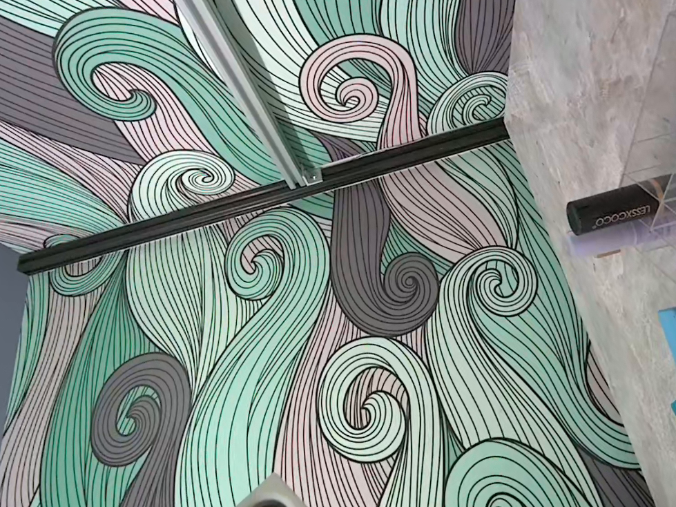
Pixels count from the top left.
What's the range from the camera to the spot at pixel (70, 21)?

approx. 52 cm

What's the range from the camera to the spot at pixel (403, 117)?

approx. 74 cm

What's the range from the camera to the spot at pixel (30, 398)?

approx. 82 cm

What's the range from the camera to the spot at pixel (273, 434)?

approx. 72 cm

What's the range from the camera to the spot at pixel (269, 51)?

approx. 58 cm

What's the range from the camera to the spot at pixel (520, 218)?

approx. 73 cm

